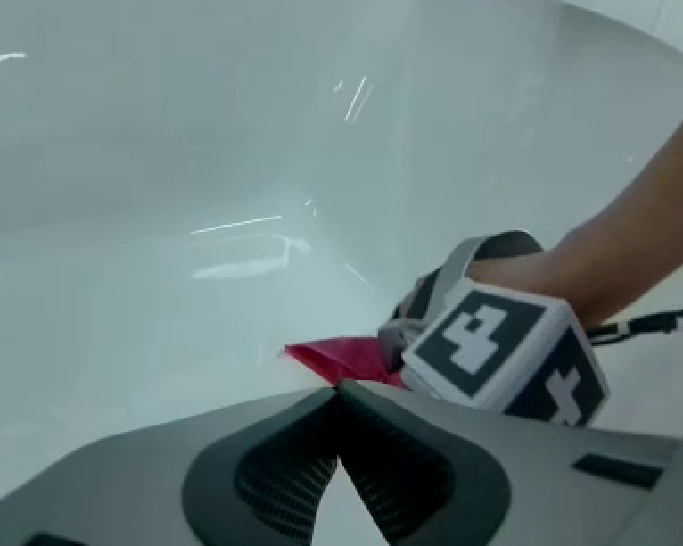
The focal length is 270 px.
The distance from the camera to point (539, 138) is 238 mm.
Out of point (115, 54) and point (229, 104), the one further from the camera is point (229, 104).
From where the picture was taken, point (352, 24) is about 294 mm away.
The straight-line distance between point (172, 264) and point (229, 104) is 219 mm.
